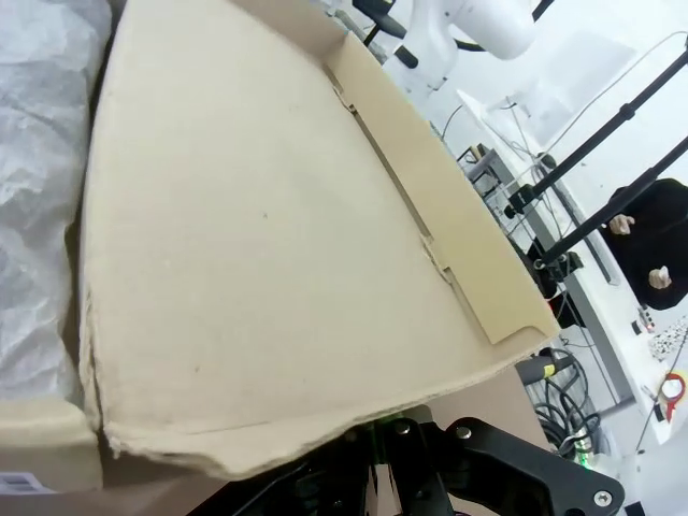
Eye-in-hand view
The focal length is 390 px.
Query: Depth reading at the spot at (585, 15)? I need it in mm. Leave out the unit.
Result: 1569
Query: Give me the range from the camera to the spot at (559, 215). I need it in mm. Leave out the unit.
Result: 966
Query: What is the depth value of the spot at (443, 31)? I need it in mm. Leave out the unit.
Result: 597
Query: The spot at (577, 307) and the spot at (88, 38): which of them is farther from the lens?
Result: spot at (577, 307)
Query: Kindly provide the distance between the spot at (559, 215) and the spot at (88, 38). I need it in mm. Leave out the unit.
Result: 1088
